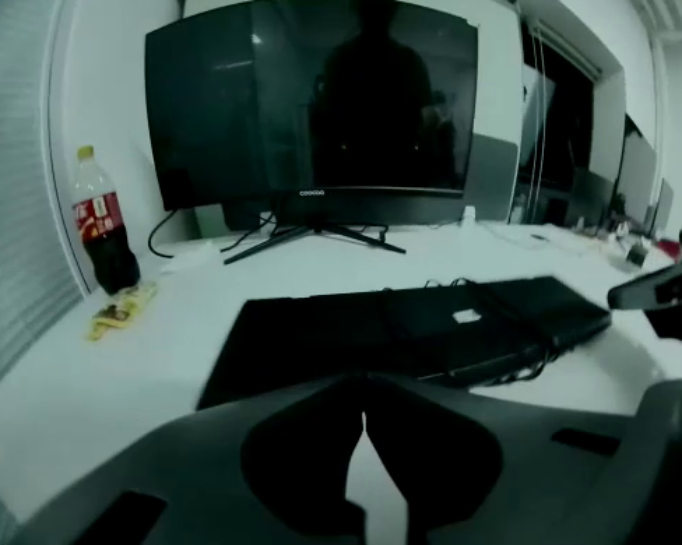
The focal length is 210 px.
In three-dimensional space, how far apart are pixel column 274, row 269 and pixel column 337, row 288? (in cm)

About 12.4cm.

In three-dimensional space, how far apart are pixel column 306, row 169 and pixel column 428, row 88? (in cm)

About 26.2cm.

In three-dimensional space, how far apart are pixel column 225, row 162 and pixel column 520, row 204? (in cm)

About 120.2cm.

What's the depth of pixel column 428, row 88 in this frame? (in cm)

About 27.5cm.

What's the camera depth reading for pixel column 520, row 204? (in cm)

About 80.6cm.

Say the depth of pixel column 225, row 162. (in cm)

About 33.4cm.

Could you estimate how far pixel column 274, row 269 is from the camera? (in cm)

About 34.7cm.

What's the distance from my viewpoint to pixel column 337, row 288? (in cm)

About 28.9cm.

